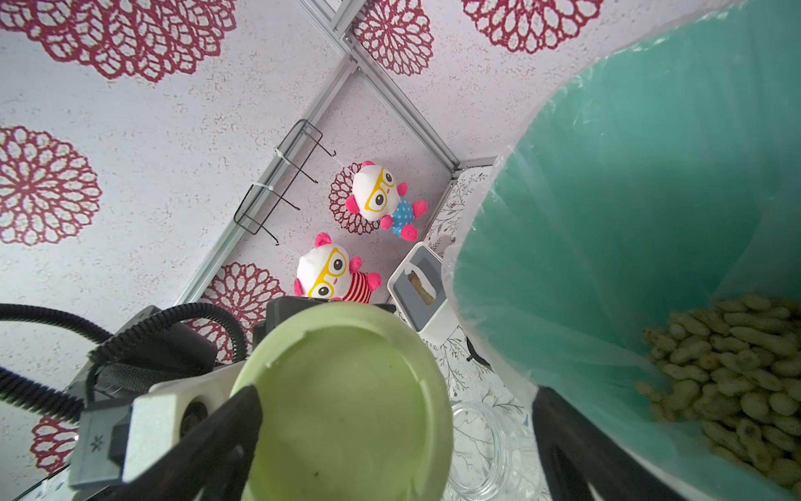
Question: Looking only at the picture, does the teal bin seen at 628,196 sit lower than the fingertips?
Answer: no

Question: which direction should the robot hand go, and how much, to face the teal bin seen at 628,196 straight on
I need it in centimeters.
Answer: 19.2 cm right / 1.7 cm up

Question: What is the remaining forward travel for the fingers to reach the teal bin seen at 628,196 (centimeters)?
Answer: roughly 16.6 cm

